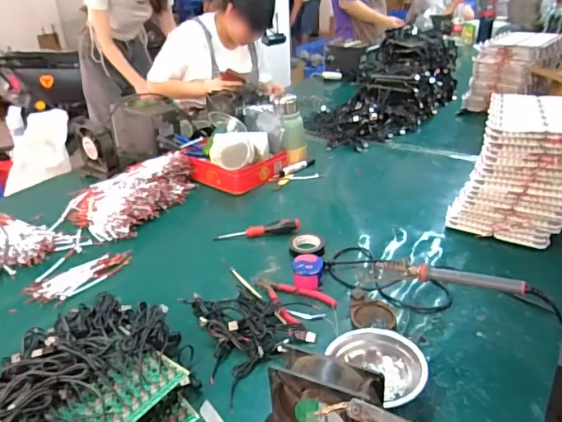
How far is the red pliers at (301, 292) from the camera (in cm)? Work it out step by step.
Opposite edges: (258, 285), (336, 301)
Actual span across the line of sight ≈ 13.3 cm
Apparent span = √((336 - 258)² + (301 - 285)²) = 80 px
Focal length ≈ 460 px
Distance from the camera = focal length · actual span / apparent span = 460 · 13.3 / 80 = 76.5 cm
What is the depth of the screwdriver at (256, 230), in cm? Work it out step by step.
Opposite edges: (214, 238), (299, 227)
Actual span across the line of sight ≈ 17.5 cm
Apparent span = √((299 - 214)² + (238 - 227)²) = 86 px
Distance from the camera = focal length · actual span / apparent span = 460 · 17.5 / 86 = 93.6 cm
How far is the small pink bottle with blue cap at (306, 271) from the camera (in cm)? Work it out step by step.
Opposite edges: (308, 254), (308, 289)
Actual span across the line of sight ≈ 6.0 cm
Apparent span = 289 - 254 = 35 px
Distance from the camera = focal length · actual span / apparent span = 460 · 6.0 / 35 = 78.9 cm
